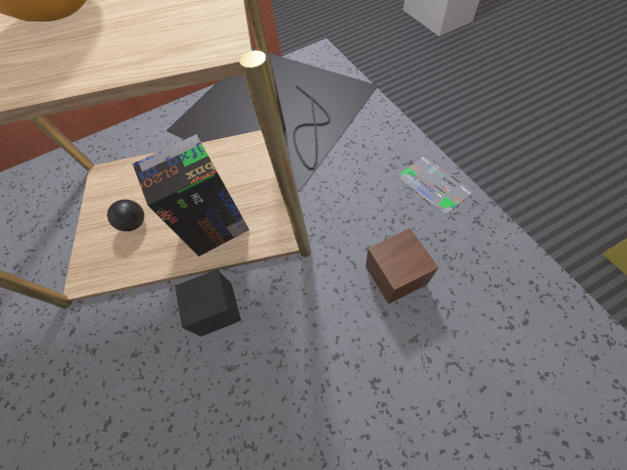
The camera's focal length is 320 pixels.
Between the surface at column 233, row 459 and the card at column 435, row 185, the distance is 395 millimeters.
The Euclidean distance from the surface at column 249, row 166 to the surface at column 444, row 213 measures 280 millimeters.
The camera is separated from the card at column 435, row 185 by 430 millimeters.
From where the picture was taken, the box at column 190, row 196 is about 317 millimeters away.
